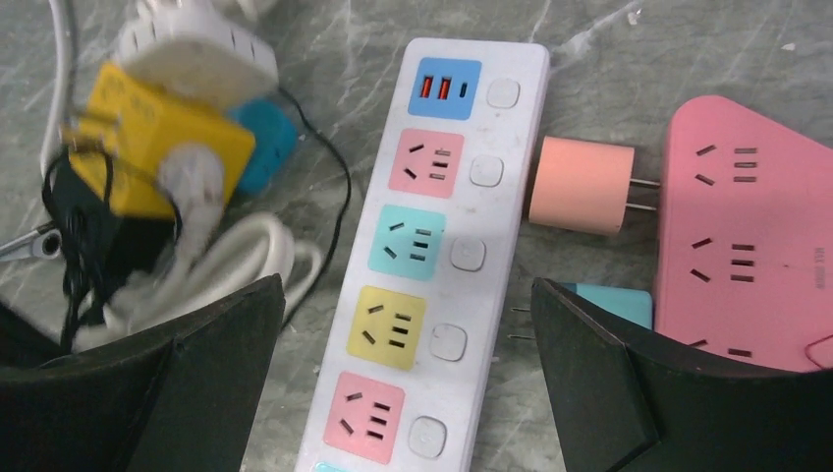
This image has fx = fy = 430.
Question: In this shot, which object is closer to the gripper's fingertips, the blue block at pixel (x=458, y=71) or the peach adapter at pixel (x=585, y=182)?
Answer: the peach adapter

Question: From the camera's view, does the peach adapter at pixel (x=585, y=182) sit to the right or to the left of the pink socket block at pixel (x=365, y=412)?
Answer: right

Question: Which way in the image, up or down, should the robot move the blue block at pixel (x=458, y=71) to put it at the pink socket block at pixel (x=365, y=412)?
Answer: down

